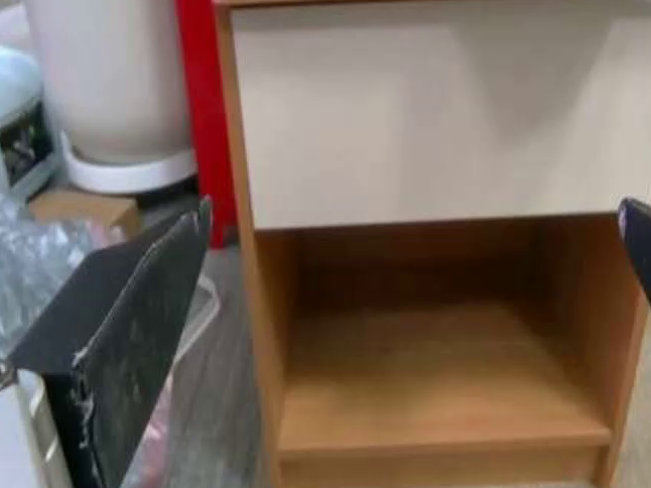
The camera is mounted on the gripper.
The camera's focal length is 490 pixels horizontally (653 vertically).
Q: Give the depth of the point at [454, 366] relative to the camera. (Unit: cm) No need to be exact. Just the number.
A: 62
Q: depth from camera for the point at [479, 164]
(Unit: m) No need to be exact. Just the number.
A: 0.41
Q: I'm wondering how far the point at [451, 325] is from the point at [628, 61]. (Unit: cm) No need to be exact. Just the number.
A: 38
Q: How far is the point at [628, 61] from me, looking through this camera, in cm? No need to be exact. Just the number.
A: 37
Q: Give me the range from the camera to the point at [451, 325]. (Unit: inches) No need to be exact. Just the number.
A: 27
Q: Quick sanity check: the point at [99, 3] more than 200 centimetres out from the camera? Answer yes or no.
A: no
